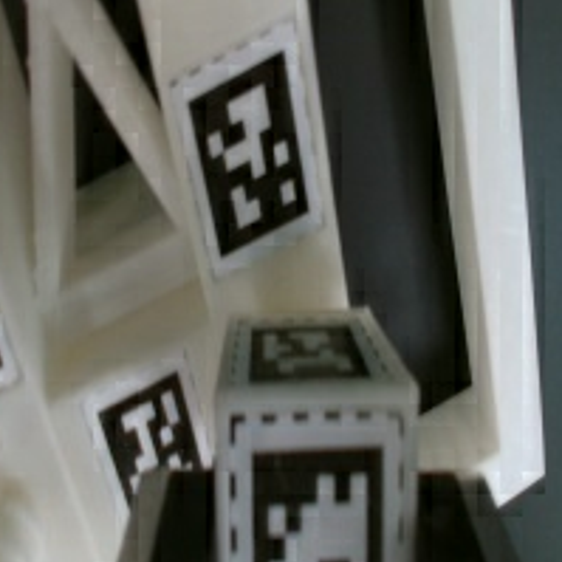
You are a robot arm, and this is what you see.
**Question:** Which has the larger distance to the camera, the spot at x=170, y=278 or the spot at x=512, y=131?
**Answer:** the spot at x=512, y=131

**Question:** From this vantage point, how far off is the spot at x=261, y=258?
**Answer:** 95 millimetres

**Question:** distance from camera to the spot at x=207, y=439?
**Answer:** 106 millimetres

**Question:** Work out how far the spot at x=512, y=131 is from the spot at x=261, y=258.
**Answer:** 119 millimetres

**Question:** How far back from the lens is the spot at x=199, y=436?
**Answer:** 106 millimetres

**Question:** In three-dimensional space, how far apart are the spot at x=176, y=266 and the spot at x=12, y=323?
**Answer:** 34 millimetres

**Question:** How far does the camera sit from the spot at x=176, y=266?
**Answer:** 103 millimetres

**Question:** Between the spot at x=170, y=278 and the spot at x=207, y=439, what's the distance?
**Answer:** 23 millimetres

